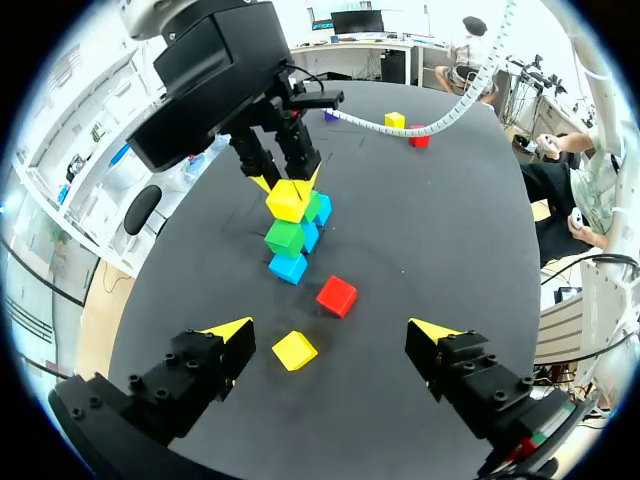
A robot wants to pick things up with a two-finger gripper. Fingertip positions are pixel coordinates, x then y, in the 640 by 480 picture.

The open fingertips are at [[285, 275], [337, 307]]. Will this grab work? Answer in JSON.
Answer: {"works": false, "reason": "finger_hits_object"}

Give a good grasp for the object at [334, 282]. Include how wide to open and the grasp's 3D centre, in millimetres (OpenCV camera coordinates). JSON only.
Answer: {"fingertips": [[318, 288], [359, 312]], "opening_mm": 53, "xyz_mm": [10, 61, 224]}

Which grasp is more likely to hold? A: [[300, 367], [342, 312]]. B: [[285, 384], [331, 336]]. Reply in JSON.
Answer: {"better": "B", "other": "finger_hits_object"}

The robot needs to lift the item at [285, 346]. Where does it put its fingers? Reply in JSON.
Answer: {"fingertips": [[280, 365], [317, 336]]}

